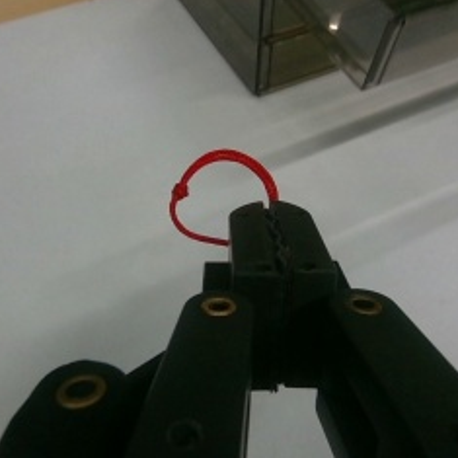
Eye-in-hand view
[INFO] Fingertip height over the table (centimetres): 8
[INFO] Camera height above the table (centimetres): 18
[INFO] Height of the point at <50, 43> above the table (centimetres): 0
